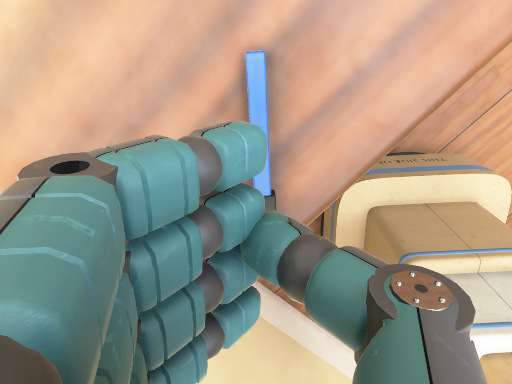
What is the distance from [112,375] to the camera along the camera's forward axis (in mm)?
78

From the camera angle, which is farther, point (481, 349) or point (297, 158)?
point (481, 349)

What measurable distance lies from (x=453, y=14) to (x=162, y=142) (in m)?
0.222

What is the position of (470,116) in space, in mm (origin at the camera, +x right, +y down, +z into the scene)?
(676, -238, 1129)

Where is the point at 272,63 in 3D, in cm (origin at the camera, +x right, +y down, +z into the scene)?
(1.1, -8.8, 24.4)

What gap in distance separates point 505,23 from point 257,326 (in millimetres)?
1089

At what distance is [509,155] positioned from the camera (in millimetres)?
1188

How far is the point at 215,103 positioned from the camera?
25.4 centimetres

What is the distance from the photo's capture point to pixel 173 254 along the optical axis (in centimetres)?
12.0

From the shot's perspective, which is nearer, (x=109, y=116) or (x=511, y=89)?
(x=109, y=116)

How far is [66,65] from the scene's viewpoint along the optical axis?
0.241 meters

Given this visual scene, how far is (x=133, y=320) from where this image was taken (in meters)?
0.102

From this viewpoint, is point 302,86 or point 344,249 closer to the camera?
point 344,249

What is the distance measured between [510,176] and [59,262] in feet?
4.821

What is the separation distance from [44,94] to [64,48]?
0.036m

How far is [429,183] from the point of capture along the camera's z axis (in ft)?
3.299

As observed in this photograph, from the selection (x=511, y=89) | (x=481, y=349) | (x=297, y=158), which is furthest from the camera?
(x=511, y=89)

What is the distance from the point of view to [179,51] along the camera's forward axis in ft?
0.786

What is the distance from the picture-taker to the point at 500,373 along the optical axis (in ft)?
2.013

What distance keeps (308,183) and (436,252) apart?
65.6cm

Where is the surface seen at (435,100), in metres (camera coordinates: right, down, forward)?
(0.129, -0.066, 0.258)

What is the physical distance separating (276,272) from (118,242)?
7.5cm

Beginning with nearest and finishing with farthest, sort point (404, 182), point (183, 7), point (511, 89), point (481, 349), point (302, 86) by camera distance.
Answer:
point (183, 7)
point (302, 86)
point (481, 349)
point (404, 182)
point (511, 89)
